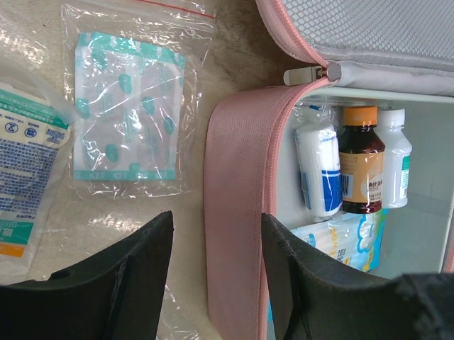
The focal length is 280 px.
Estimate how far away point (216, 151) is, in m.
0.191
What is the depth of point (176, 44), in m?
0.185
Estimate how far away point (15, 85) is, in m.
0.141
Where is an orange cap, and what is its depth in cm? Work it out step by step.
Pixel: (358, 116)
Endpoints: (344, 116), (377, 116)
Size in the image = 377 - 344 = 33 px
Actual size ≈ 2.8 cm
Distance = focal length · actual size / size in the image = 280 · 2.8 / 33 = 23.8 cm
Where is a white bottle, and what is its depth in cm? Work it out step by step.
Pixel: (391, 120)
Endpoints: (391, 109), (400, 207)
Size in the image = √((400 - 391)² + (207 - 109)²) = 98 px
Actual size ≈ 10.0 cm
Distance = focal length · actual size / size in the image = 280 · 10.0 / 98 = 28.6 cm
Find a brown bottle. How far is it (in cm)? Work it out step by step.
Pixel: (362, 149)
Endpoints: (359, 107), (366, 213)
Size in the image = √((366 - 359)² + (213 - 107)²) = 106 px
Actual size ≈ 9.9 cm
Distance = focal length · actual size / size in the image = 280 · 9.9 / 106 = 26.2 cm
